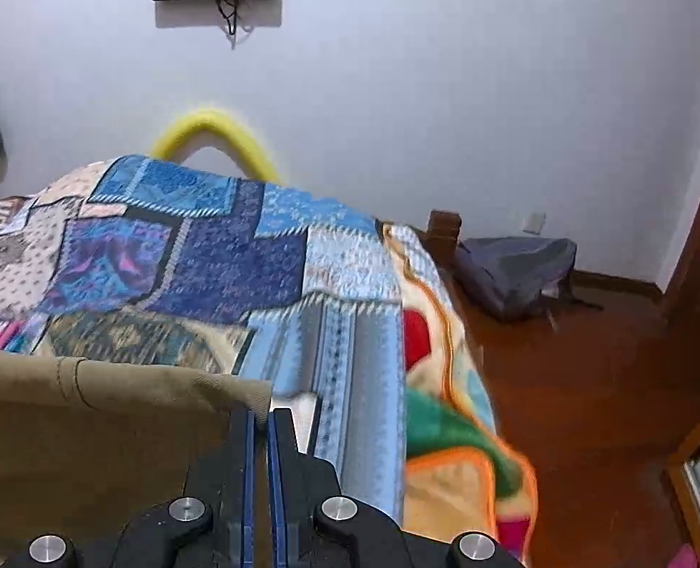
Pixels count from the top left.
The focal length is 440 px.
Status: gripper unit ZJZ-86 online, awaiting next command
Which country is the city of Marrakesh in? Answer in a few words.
It's in Morocco
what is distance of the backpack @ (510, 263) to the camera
1.428 meters
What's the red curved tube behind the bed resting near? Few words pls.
It's yellow, near the wall
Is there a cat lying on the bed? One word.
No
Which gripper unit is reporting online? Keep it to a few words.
Unit ZJZ-86
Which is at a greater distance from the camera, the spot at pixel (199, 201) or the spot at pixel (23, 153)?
the spot at pixel (23, 153)
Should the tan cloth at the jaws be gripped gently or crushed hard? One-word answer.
Gently
